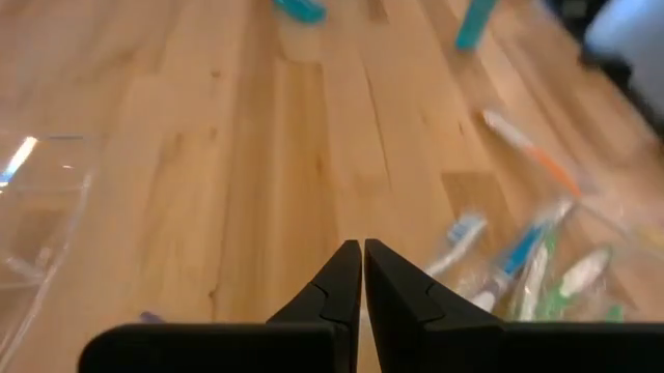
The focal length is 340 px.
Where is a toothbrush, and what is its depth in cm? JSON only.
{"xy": [584, 274], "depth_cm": 22.1}
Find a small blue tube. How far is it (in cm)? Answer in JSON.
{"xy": [480, 15], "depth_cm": 34.9}
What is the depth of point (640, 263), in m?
0.241
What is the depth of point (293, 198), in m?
0.245
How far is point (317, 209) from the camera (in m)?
0.242
